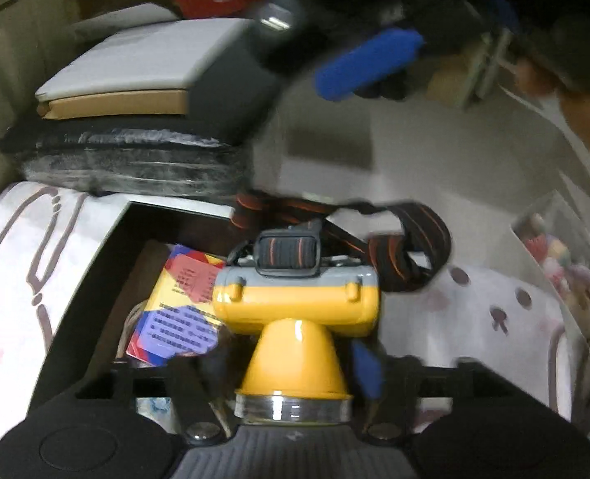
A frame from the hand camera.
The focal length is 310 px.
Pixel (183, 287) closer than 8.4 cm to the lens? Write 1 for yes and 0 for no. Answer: 0
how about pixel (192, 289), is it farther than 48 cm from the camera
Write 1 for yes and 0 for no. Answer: 0
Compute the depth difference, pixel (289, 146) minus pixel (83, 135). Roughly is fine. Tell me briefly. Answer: Just about 38 cm.
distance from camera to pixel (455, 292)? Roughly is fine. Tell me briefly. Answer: Around 25 cm.
